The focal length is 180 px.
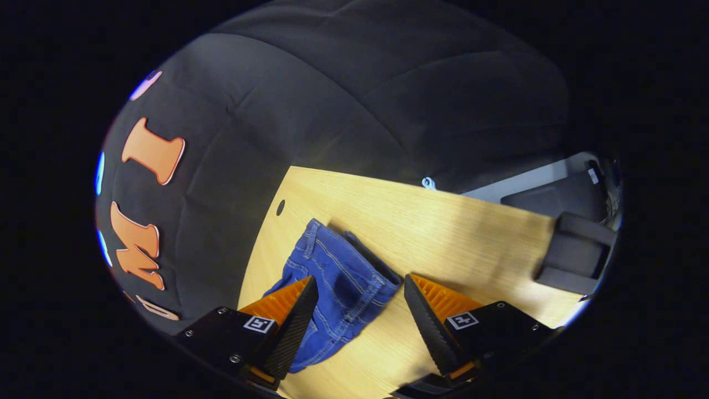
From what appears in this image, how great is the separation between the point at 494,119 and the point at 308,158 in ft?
2.101

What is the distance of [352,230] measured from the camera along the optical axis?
0.235 meters

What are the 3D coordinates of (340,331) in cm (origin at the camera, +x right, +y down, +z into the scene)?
(-1.7, 16.1, 15.0)

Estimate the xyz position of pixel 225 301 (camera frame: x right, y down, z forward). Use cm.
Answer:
(-61.0, 51.7, 53.6)

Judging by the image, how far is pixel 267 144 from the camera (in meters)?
0.520

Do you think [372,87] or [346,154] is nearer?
[372,87]

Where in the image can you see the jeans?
(338,282)

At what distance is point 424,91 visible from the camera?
0.362 metres

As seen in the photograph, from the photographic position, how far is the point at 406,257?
0.529ft

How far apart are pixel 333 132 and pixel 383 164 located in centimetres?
24.2

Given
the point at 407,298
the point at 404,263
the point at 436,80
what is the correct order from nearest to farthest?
the point at 407,298, the point at 404,263, the point at 436,80

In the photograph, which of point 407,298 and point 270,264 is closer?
point 407,298

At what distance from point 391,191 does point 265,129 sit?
517mm

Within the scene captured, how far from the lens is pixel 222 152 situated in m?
0.426

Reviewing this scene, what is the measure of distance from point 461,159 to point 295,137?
593 millimetres

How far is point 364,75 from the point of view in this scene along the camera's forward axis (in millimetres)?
358

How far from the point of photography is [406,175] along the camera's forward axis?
28.02 inches

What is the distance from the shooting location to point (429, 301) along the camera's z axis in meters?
0.091
